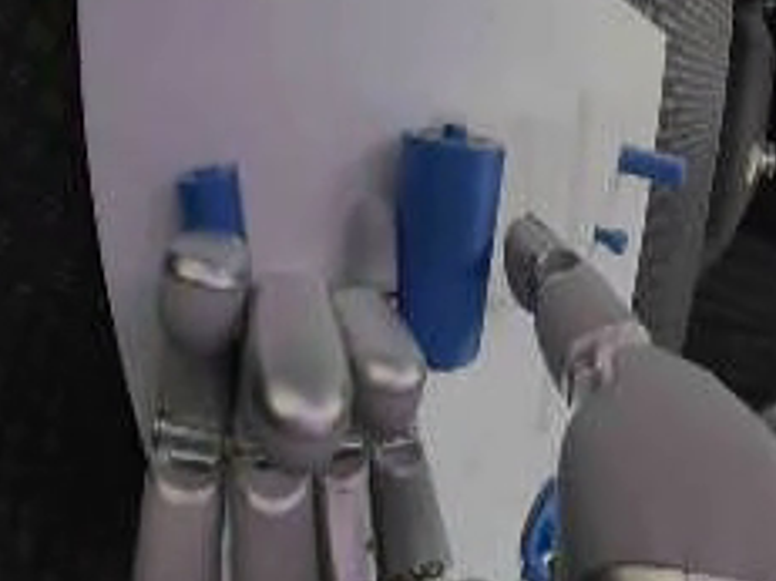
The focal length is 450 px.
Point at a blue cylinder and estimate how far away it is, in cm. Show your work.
Position in the image: (448, 206)
Endpoints: (397, 242), (491, 250)
Apparent size = √((491 − 397)² + (250 − 242)²) = 94 px
Actual size ≈ 2.8 cm
Distance from the camera = focal length × actual size ÷ apparent size = 450 × 2.8 ÷ 94 = 13.4 cm
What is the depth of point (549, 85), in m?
0.202
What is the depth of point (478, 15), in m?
0.156
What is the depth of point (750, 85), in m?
1.202
